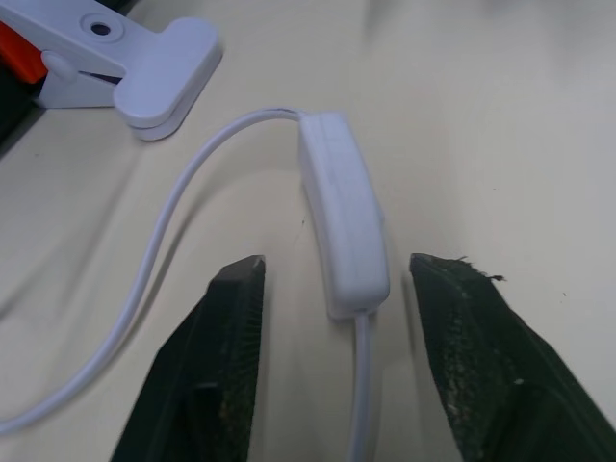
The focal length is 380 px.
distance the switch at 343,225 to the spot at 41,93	19.1 centimeters
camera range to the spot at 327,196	9.4 centimeters
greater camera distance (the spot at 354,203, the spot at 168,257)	the spot at 168,257
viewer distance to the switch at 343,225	8.9 centimeters
